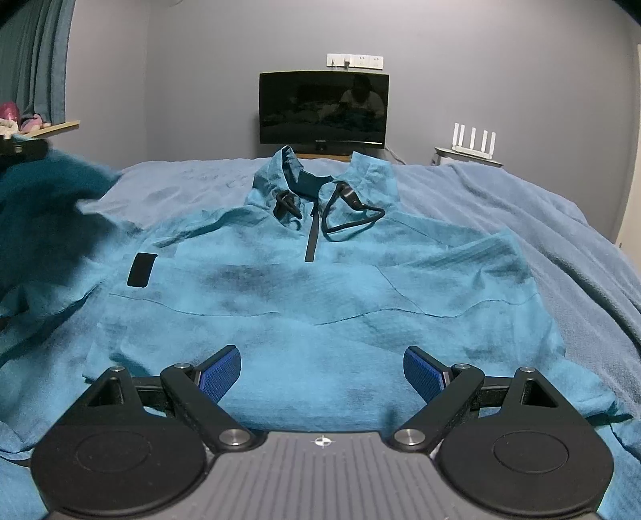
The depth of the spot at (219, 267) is 36.2cm.
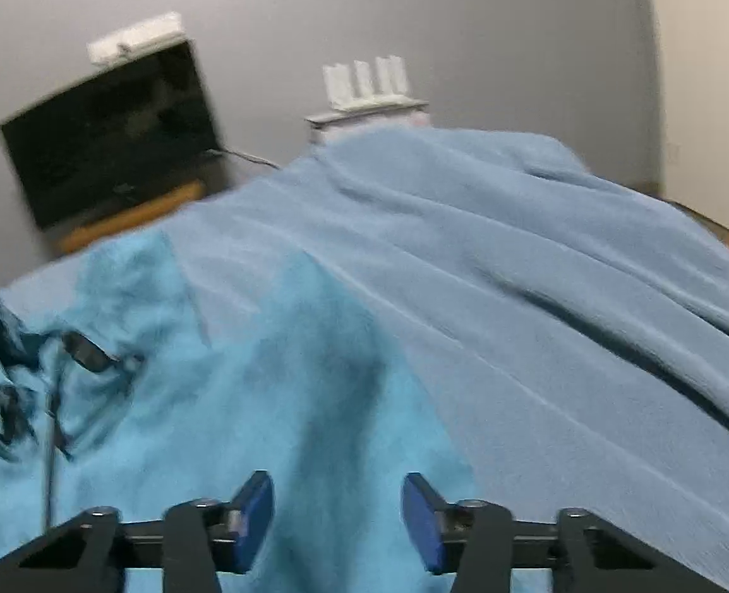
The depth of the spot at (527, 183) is 50.3cm.
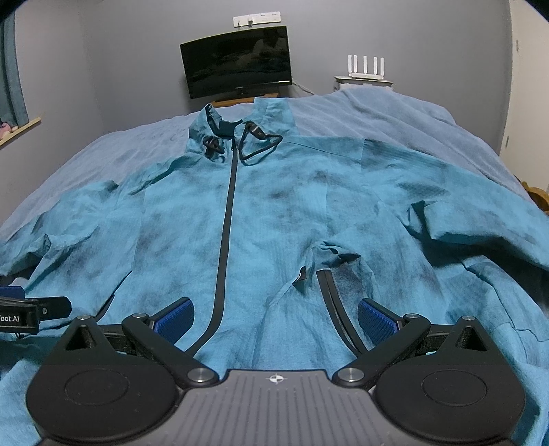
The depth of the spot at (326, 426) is 4.0cm.
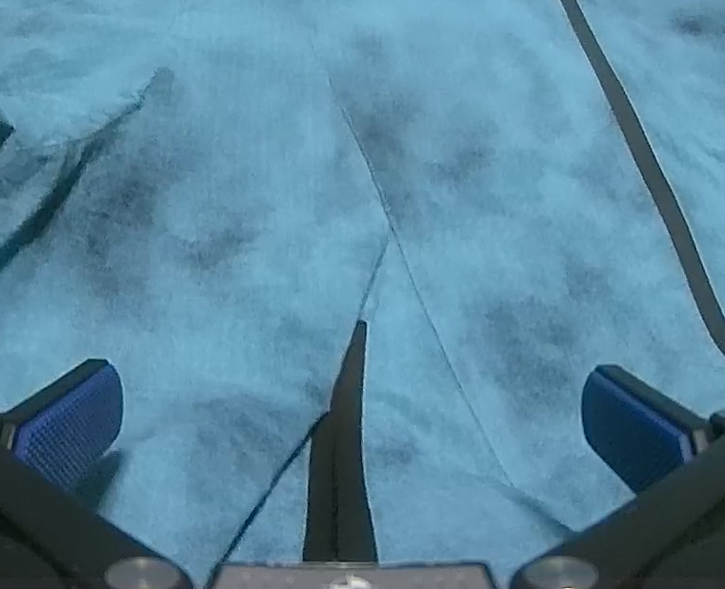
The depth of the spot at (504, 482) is 24.5cm.
